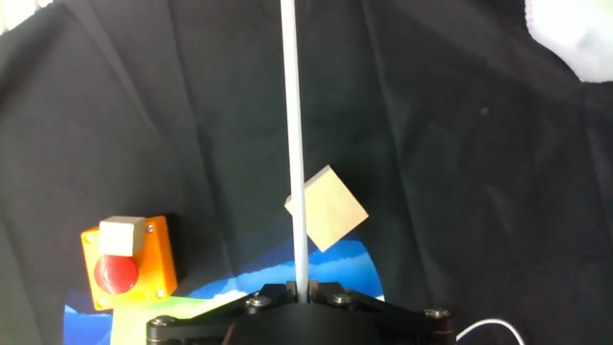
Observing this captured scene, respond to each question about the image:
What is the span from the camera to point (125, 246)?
1.268 feet

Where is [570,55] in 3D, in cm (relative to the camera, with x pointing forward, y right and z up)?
(46.6, 28.0, 12.2)

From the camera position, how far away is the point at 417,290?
1.592 ft

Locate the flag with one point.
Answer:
(294, 144)

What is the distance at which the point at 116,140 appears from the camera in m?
0.470

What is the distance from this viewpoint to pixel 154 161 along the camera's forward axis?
1.548ft

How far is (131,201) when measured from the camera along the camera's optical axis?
474mm

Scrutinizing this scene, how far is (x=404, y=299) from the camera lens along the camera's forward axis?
0.486m

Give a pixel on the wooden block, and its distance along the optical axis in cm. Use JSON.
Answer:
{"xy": [327, 208], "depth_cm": 42.1}

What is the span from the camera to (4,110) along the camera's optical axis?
46.5 centimetres

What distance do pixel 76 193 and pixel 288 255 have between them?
241mm

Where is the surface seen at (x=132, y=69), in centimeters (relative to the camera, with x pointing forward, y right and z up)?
(46.5, -18.9, 10.6)

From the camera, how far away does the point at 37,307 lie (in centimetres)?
48.1

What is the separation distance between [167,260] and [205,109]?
6.37 inches

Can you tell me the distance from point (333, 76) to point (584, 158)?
0.951ft

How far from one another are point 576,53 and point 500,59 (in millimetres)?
80
